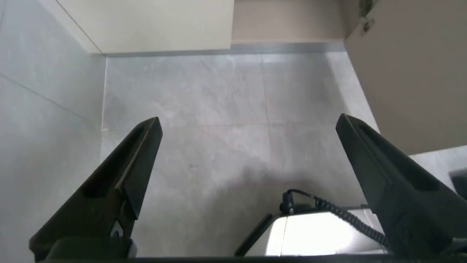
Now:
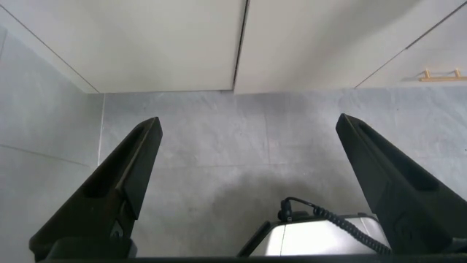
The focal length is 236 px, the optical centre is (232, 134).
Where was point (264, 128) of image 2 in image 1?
[262, 89]
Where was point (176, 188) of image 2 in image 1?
[179, 146]
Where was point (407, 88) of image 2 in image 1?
hidden
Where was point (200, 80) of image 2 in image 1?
[198, 36]
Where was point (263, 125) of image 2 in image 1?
[262, 86]
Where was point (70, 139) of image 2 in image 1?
[76, 95]
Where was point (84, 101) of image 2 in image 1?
[88, 62]
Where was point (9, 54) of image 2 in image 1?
out of view
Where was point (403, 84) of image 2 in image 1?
hidden
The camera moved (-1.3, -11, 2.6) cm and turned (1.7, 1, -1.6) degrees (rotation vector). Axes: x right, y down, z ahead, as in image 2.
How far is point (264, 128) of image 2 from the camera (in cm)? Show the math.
In image 1: (262, 89)
Lens distortion: small
Corrected for the turn = (262, 89) rotated by (-1.7, -1, 1.6) degrees = (259, 97)
Disparity in y = 97 − 128 = -31 px
Pixels from centre = 97 − 134 = -37 px
Depth = (focal length × move down − pixels from centre × move ahead) ÷ disparity = (236 × (-11) − (-37) × 2.6) ÷ (-31) = (-2596 − (-96.2)) ÷ (-31) = -2499.8 ÷ (-31) = 80.6 cm
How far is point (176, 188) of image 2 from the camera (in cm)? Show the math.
In image 1: (179, 146)
Lens distortion: small
Corrected for the turn = (179, 146) rotated by (-1.7, -1, 1.6) degrees = (174, 152)
Disparity in y = 152 − 188 = -36 px
Pixels from centre = 152 − 134 = 18 px
Depth = (focal length × move down − pixels from centre × move ahead) ÷ disparity = (236 × (-11) − 18 × 2.6) ÷ (-36) = (-2596 − 46.8) ÷ (-36) = -2642.8 ÷ (-36) = 73.4 cm
